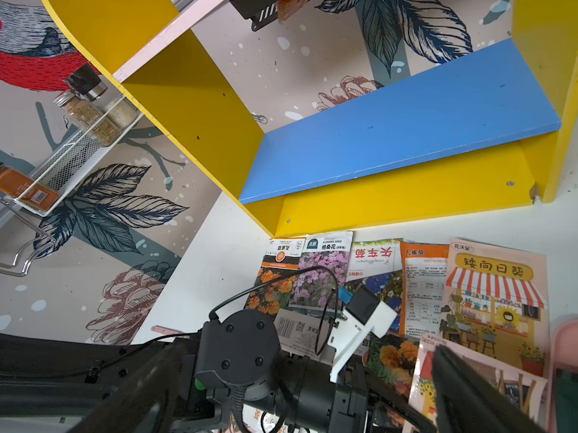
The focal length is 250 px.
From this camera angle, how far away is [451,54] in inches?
20.59

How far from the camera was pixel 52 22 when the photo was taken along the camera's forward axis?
60.8 centimetres

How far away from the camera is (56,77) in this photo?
24.32 inches

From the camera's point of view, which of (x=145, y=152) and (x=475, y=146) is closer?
(x=475, y=146)

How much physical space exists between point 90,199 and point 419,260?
0.775 meters

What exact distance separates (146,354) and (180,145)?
0.962 feet

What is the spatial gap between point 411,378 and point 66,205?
795 millimetres

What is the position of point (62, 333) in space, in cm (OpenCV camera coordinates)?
(-54.0, 26.2, 64.4)

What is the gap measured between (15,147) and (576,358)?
3.257ft

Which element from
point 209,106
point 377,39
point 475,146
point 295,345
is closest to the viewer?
point 475,146

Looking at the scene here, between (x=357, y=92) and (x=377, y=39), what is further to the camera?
(x=357, y=92)

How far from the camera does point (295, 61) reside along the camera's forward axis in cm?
68.4

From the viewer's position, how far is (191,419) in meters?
0.247

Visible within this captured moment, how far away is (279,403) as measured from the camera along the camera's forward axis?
10.03 inches

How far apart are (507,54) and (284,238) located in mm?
491

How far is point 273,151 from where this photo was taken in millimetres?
552

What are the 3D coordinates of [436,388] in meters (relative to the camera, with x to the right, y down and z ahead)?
(0.050, 0.054, 0.083)

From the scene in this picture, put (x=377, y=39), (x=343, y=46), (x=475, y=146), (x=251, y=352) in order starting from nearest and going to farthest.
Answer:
(x=251, y=352) < (x=475, y=146) < (x=377, y=39) < (x=343, y=46)

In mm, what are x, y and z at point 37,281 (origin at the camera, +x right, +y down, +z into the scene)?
(-567, 138, 611)

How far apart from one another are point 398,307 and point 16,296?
0.787 meters

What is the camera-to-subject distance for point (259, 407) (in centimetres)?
25.9

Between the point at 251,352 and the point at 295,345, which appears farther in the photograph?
the point at 295,345

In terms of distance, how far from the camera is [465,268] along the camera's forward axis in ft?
1.165
